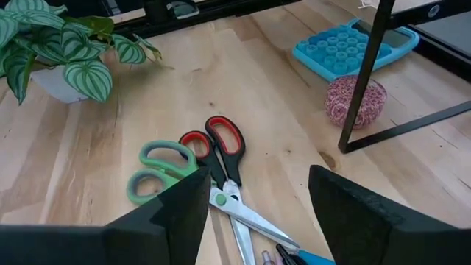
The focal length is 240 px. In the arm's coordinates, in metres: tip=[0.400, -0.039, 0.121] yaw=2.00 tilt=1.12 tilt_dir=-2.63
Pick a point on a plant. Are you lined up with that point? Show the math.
Plant: at (59, 44)
Spot straight below the gripper: (271, 258)
Offset right in the image ≈ -0.254 m
Offset up in the image ≈ 0.241 m
Image right, in the arm's axes = (cos(yaw), sin(yaw)) = (cos(2.00), sin(2.00)) = (-0.416, 0.909)
Image up, in the arm's axes = (-sin(yaw), cos(yaw)) = (-0.909, -0.416)
Move = offset right × image right + offset up × image up = -0.254 × (-0.416, 0.909) + 0.241 × (-0.909, -0.416) = (-0.113, -0.331) m
New position = tip + move = (0.400, -0.039) + (-0.113, -0.331) = (0.287, -0.370) m
Length of the move = √((-0.113)² + (-0.331)²) = 0.350 m
Lined up (within 0.02 m)? 0.350 ≥ 0.02, so no
